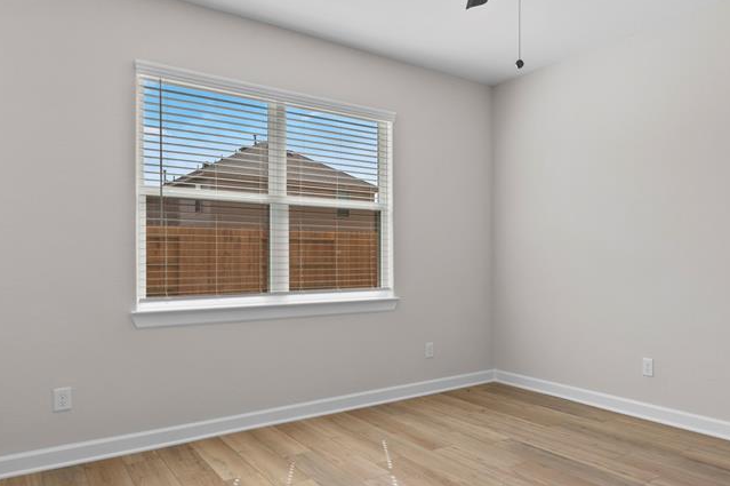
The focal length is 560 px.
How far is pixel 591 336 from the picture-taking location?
3.93 m

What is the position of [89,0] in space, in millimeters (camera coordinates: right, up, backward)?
(-1449, 1296, -3280)

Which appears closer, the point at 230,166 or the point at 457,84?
the point at 230,166

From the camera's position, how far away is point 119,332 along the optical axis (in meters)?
3.32

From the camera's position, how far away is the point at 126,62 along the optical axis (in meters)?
3.38

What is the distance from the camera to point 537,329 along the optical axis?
14.4 feet

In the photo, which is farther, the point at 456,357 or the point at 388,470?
the point at 456,357

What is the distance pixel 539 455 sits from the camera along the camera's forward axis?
2936mm

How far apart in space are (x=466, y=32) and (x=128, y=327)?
110 inches

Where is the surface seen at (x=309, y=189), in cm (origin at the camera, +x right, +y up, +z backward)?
(-37, 37, -405)

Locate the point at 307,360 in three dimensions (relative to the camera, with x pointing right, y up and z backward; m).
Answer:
(-0.37, -0.81, -3.91)

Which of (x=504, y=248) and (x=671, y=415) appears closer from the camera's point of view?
(x=671, y=415)

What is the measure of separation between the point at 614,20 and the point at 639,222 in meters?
1.33

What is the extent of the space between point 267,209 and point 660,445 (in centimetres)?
286

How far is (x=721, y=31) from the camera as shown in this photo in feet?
10.3

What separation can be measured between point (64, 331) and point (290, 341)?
1.28 metres

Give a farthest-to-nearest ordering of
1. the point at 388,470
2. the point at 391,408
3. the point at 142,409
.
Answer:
1. the point at 391,408
2. the point at 142,409
3. the point at 388,470

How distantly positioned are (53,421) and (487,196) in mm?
3432

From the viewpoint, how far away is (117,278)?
10.9 feet

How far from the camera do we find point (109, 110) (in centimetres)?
332

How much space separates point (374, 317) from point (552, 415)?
57.5 inches

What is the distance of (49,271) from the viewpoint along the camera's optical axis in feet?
10.3

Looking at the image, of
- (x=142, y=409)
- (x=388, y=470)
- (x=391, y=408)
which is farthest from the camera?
(x=391, y=408)
